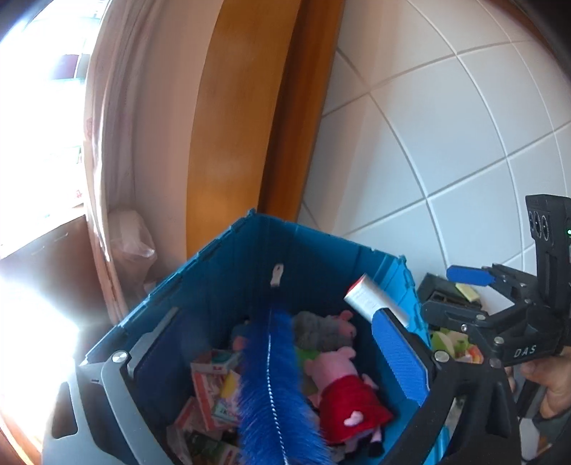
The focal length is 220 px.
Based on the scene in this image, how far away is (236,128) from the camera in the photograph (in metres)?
0.645

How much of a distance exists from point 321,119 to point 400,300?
0.626 m

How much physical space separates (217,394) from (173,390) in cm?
7.9

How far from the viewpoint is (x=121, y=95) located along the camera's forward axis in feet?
2.442

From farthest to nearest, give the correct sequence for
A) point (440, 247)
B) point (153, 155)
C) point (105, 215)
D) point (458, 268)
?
point (153, 155)
point (105, 215)
point (440, 247)
point (458, 268)

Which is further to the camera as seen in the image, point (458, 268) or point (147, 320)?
point (147, 320)

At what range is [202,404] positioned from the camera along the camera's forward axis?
27.5cm

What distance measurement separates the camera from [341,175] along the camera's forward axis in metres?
0.756

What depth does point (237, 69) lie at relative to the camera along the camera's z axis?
56.5cm

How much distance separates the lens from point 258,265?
2.003ft

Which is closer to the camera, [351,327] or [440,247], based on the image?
[351,327]

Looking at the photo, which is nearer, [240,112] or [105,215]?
[240,112]

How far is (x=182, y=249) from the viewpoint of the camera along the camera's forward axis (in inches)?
46.09

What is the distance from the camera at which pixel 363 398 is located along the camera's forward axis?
0.240 m

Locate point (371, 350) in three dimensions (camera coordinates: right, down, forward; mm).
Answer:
(195, 261, 420)

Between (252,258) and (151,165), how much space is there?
3.053 feet

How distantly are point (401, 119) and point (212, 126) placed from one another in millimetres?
645

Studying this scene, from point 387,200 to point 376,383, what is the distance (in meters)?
0.600

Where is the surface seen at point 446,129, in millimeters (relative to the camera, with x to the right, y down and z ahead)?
(564, -368, 564)

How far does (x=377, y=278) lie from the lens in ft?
1.776

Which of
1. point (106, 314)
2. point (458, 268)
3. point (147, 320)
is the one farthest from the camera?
point (106, 314)

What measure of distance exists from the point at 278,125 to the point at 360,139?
282 millimetres

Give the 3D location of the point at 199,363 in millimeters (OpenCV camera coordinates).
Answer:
(-157, 236, 332)
